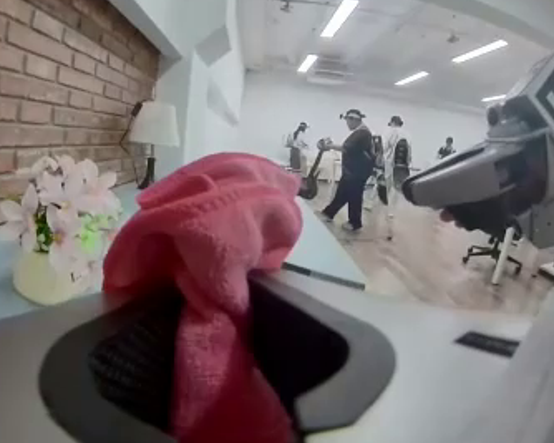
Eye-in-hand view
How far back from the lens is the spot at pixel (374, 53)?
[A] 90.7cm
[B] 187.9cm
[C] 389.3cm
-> [C] 389.3cm
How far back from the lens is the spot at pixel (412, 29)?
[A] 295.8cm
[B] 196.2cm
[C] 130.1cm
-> [A] 295.8cm
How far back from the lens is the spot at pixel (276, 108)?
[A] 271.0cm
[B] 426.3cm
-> [B] 426.3cm
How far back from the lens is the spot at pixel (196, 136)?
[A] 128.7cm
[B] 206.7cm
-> [A] 128.7cm
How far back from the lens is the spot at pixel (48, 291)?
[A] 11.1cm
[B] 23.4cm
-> [B] 23.4cm
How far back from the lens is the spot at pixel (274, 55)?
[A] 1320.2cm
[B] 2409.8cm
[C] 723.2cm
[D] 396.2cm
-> [D] 396.2cm
